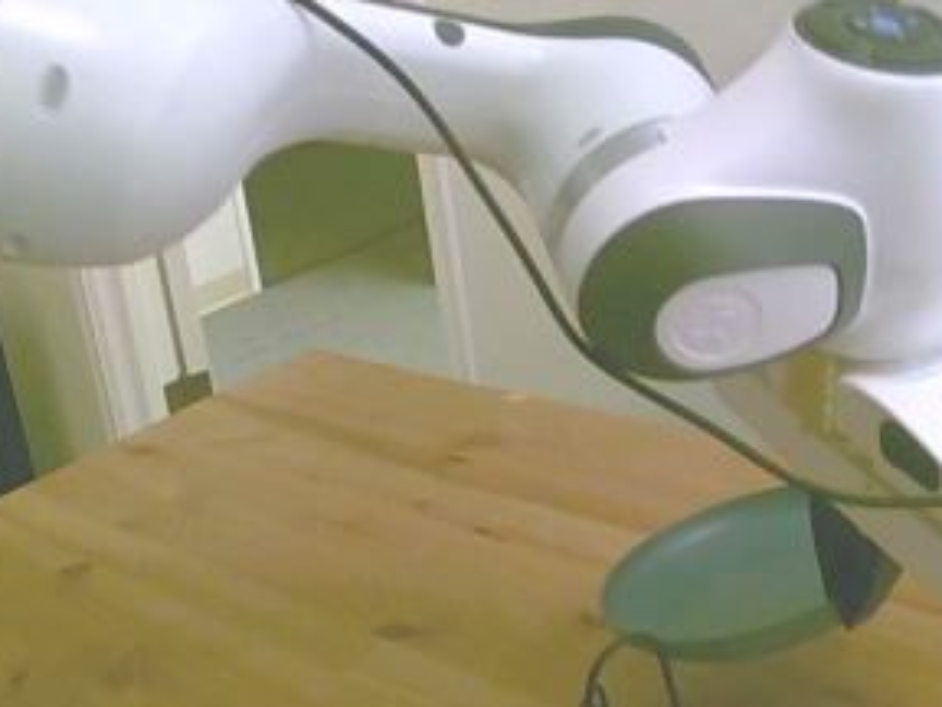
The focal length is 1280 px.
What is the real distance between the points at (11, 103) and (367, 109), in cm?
18.0
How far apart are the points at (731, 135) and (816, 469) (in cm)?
22.5
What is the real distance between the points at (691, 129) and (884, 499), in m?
0.21
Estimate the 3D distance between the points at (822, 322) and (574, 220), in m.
0.10
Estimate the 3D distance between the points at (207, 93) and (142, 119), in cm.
2.3
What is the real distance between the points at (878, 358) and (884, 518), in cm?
10.3
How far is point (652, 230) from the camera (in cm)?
45.9
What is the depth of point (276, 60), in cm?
43.6
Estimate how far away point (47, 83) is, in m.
0.37
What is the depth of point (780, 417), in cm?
63.2
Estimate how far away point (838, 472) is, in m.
0.60
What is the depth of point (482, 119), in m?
0.55
